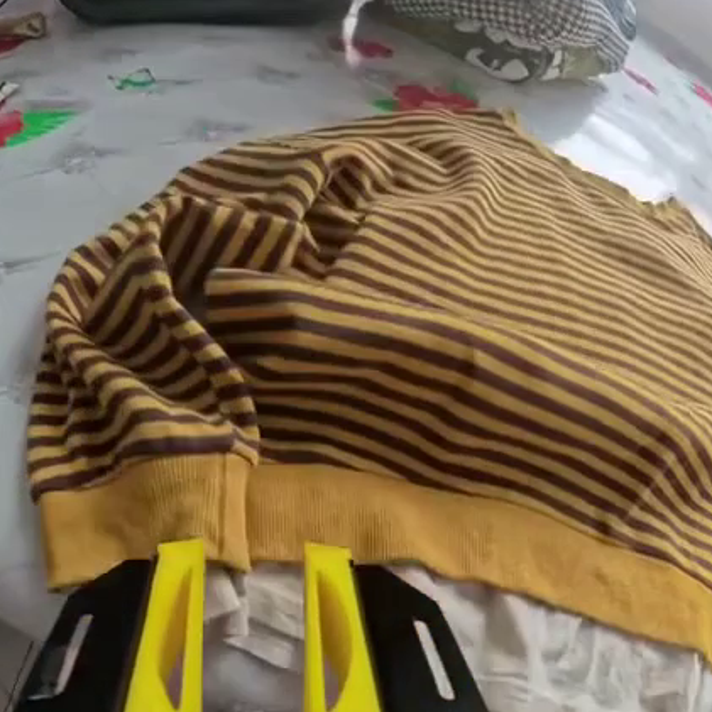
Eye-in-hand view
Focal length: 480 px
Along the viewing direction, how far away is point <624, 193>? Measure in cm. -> approximately 55.2 centimetres
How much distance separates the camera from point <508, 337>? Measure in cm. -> approximately 26.9 centimetres
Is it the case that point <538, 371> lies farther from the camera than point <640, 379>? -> nope
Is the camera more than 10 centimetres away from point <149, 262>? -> yep
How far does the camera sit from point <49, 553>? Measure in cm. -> approximately 19.1 centimetres
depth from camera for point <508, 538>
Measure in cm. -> approximately 25.4 centimetres
